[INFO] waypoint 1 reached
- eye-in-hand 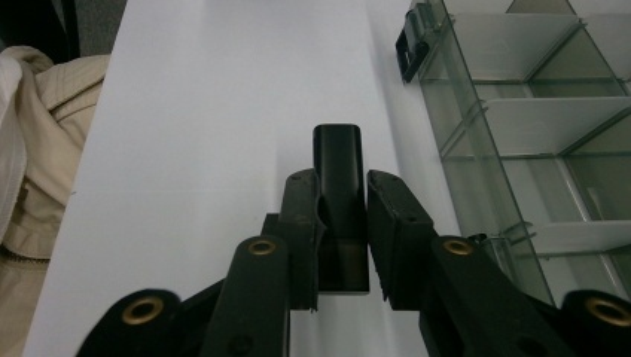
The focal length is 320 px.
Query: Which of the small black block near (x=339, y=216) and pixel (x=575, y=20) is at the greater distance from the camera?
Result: Pixel (x=575, y=20).
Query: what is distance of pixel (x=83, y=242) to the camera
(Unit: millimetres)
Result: Around 130 mm.
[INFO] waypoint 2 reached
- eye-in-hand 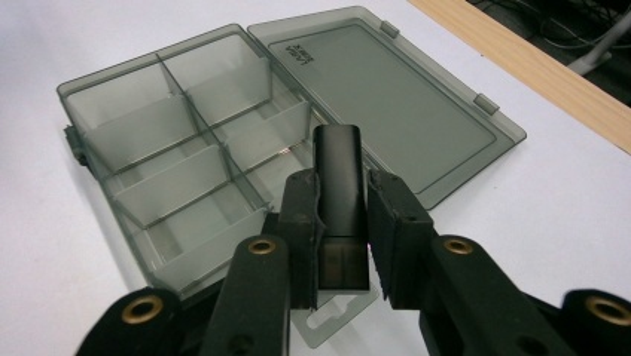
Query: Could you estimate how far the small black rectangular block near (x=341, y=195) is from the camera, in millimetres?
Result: Around 92 mm.
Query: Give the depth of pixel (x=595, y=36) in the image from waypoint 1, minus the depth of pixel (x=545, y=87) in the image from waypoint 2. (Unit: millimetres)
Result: -147 mm.
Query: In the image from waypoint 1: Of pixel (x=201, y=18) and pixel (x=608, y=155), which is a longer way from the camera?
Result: Pixel (x=201, y=18).
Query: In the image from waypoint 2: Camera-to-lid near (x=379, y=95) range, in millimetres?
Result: Around 268 mm.
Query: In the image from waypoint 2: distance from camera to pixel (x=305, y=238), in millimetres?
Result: Around 72 mm.
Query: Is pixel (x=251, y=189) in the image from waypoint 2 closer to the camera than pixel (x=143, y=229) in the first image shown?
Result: Nope.
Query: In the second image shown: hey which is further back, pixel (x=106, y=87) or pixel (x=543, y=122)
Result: Pixel (x=543, y=122).
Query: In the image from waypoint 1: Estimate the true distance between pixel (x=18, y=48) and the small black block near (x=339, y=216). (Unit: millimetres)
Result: Around 367 mm.
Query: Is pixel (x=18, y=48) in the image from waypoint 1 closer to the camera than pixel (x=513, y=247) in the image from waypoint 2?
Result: Nope.
